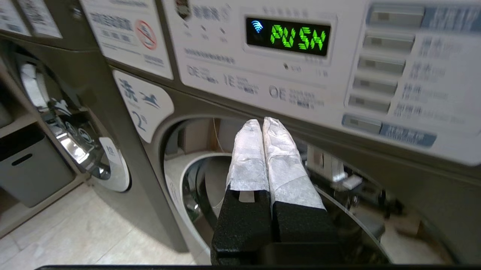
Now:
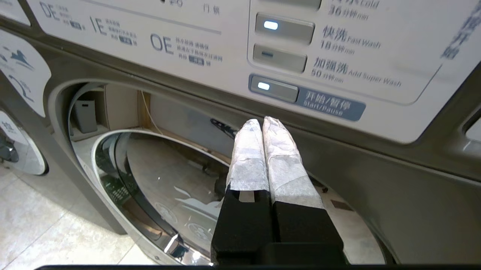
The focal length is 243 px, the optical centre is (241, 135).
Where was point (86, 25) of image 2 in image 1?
[220, 80]
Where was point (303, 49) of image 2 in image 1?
[388, 98]
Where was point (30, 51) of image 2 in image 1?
[163, 96]
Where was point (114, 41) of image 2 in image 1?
[239, 91]
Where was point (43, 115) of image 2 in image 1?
[149, 141]
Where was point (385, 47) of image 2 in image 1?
[451, 97]
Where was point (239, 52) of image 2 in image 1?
[337, 100]
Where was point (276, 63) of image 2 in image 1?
[366, 107]
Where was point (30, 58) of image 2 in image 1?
[160, 100]
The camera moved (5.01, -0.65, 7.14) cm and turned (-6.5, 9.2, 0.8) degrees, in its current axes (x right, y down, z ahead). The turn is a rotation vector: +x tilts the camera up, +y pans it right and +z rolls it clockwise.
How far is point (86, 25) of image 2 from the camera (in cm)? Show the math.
Match in image 1: (220, 80)
Lens distortion: small
Corrected for the turn = (220, 80) rotated by (6.5, -9.2, -0.8) degrees = (177, 49)
Parallax in x = 177 − 86 = 91 px
Pixels from centre = 177 − 241 = -64 px
Depth = (focal length × move right − pixels from centre × move ahead) / parallax = (243 × 5.01 − (-64) × 7.14) / 91 = (1217.43 − (-456.96)) / 91 = 1674.39 / 91 = 18.4 cm
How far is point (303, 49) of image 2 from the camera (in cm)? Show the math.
Match in image 1: (388, 98)
Lens distortion: small
Corrected for the turn = (388, 98) rotated by (6.5, -9.2, -0.8) degrees = (341, 72)
Parallax in x = 341 − 303 = 38 px
Pixels from centre = 341 − 241 = 100 px
Depth = (focal length × move right − pixels from centre × move ahead) / parallax = (243 × 5.01 − 100 × 7.14) / 38 = (1217.43 − 714) / 38 = 503.43 / 38 = 13.2 cm
